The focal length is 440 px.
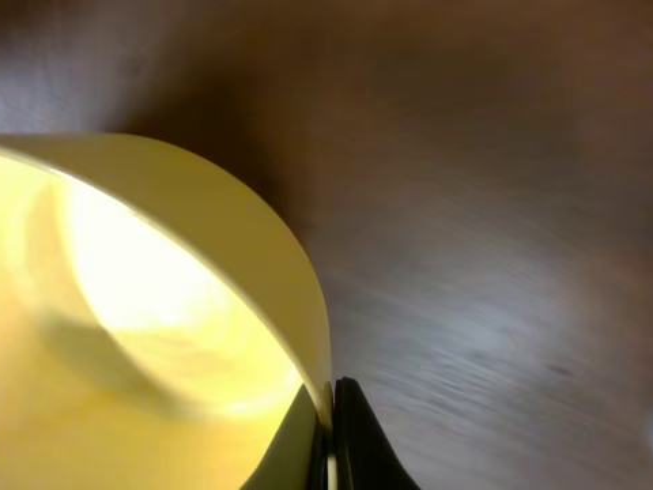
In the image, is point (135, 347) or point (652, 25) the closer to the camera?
point (652, 25)

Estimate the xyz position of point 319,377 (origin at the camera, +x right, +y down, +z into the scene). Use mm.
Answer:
(-1, 25, 83)

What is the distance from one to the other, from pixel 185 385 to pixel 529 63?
0.459ft

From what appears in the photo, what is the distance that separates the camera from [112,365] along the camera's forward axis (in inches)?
5.74

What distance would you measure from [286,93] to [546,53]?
0.07m

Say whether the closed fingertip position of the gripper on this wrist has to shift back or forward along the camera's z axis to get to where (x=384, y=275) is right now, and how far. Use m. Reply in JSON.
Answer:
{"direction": "forward", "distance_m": 0.047}

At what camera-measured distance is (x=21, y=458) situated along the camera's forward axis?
12.5 cm

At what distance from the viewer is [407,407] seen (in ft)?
0.55

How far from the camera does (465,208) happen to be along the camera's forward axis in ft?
0.43

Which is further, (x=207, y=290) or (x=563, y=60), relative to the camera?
(x=207, y=290)

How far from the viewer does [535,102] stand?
0.378 ft

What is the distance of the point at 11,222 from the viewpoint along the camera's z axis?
12.6 centimetres

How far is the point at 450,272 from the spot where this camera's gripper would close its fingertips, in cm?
6.4

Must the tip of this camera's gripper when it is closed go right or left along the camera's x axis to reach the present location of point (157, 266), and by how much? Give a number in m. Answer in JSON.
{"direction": "left", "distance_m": 0.053}

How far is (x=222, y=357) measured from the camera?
0.471 ft

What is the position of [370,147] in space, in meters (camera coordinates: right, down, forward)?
(0.012, -0.027, 0.123)

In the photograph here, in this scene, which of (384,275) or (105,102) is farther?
(384,275)

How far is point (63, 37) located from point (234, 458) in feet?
0.42

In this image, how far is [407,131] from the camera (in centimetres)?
12.1

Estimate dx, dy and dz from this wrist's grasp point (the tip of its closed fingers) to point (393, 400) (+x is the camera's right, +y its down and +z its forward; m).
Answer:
(0.025, 0.025, 0.072)

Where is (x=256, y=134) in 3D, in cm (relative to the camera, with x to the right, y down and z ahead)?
(-1.9, -3.1, 12.3)

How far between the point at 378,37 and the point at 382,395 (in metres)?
0.12

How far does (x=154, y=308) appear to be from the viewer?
14.2 cm

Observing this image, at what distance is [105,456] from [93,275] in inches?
2.18

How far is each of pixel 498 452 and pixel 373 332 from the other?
0.262ft
